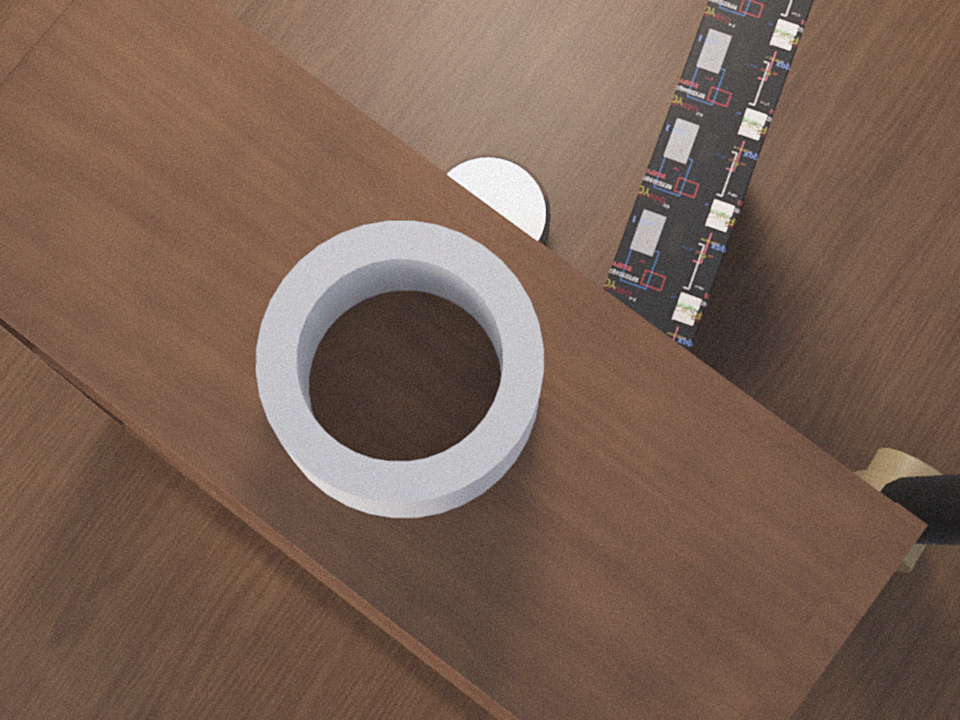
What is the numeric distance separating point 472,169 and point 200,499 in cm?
28.7

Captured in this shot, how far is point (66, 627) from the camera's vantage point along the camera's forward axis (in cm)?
117.7

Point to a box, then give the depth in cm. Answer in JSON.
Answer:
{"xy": [705, 161], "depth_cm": 93.9}

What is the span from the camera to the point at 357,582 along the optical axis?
68.5cm

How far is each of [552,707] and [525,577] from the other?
50 mm

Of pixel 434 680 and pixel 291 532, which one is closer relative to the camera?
pixel 291 532

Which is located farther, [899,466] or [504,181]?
[504,181]

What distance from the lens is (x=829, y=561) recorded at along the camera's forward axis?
68.7cm

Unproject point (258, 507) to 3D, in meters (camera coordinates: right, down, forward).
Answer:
(-0.086, 0.057, 0.691)

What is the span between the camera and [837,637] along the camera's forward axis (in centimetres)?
68.0

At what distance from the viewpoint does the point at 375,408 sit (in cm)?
69.9

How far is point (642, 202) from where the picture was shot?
3.067 ft

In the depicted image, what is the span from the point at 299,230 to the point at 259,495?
0.352 ft

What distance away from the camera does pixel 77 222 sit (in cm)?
71.5

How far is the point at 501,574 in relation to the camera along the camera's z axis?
68.6cm

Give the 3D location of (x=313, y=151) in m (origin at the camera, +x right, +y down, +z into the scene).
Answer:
(-0.067, -0.084, 0.720)

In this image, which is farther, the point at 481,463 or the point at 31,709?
the point at 31,709

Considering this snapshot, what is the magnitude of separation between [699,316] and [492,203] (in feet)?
1.007
